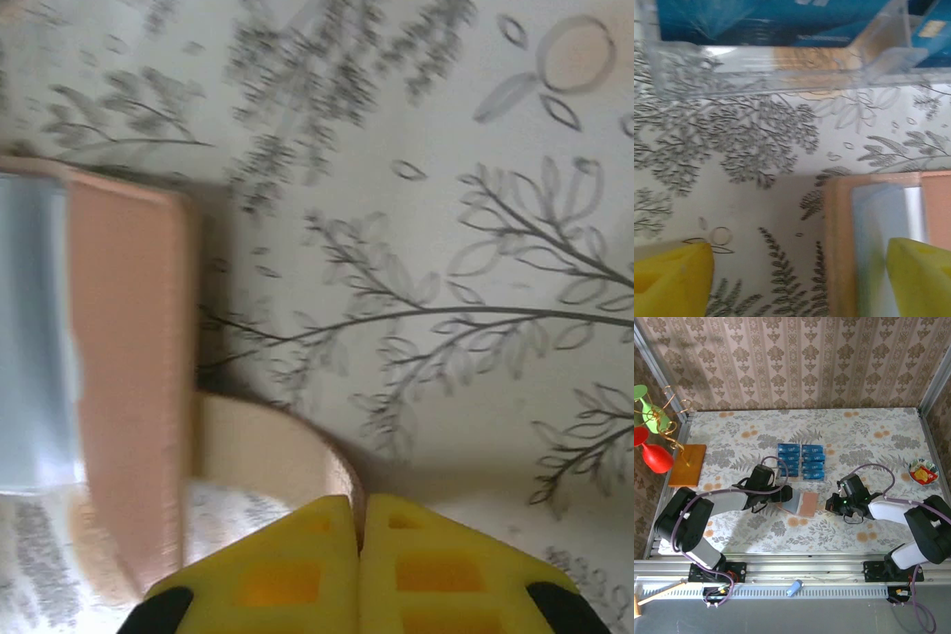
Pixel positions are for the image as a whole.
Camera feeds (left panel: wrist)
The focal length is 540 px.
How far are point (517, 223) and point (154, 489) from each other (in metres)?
0.100

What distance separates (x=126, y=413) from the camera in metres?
0.129

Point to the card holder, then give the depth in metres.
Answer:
[128, 336], 0.121 metres

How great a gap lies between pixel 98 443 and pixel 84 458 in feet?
0.039

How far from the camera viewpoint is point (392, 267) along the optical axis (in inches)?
3.51

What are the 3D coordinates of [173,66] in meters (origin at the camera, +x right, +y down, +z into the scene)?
(-0.031, -0.054, 0.117)

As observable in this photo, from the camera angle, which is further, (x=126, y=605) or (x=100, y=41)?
(x=126, y=605)

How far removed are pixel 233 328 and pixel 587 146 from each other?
7.9 centimetres

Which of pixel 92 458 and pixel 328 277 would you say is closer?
pixel 328 277

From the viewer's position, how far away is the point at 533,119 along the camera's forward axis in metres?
0.070

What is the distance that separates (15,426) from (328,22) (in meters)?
0.148

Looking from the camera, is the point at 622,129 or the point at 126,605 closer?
the point at 622,129

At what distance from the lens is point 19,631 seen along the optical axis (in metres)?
0.272

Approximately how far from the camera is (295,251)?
10.3 centimetres

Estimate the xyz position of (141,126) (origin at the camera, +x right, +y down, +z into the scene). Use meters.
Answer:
(-0.041, -0.045, 0.129)

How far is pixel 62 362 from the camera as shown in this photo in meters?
0.160

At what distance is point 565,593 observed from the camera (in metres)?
0.059

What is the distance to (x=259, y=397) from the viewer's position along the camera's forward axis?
118 mm
